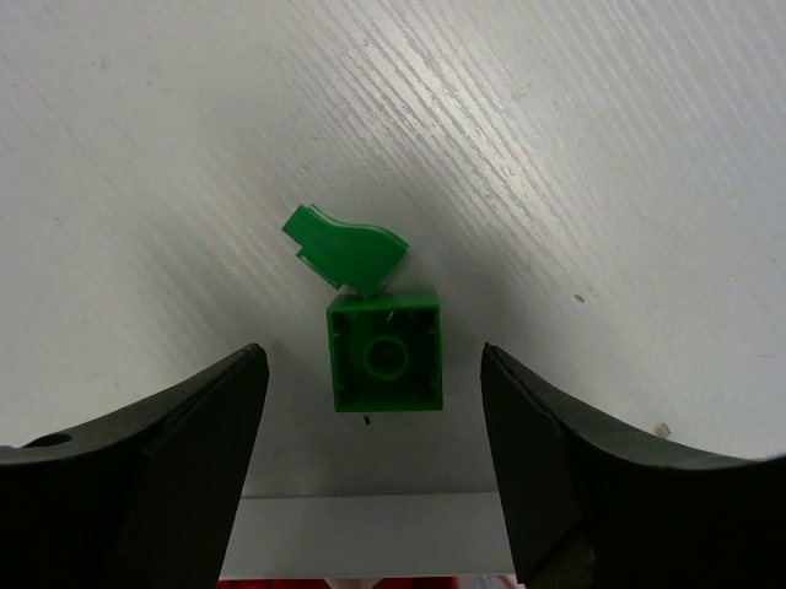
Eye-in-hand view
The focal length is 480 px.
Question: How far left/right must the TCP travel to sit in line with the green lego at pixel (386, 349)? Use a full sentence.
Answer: The left-right offset of the green lego at pixel (386, 349) with respect to the end effector is 0.4 cm to the right.

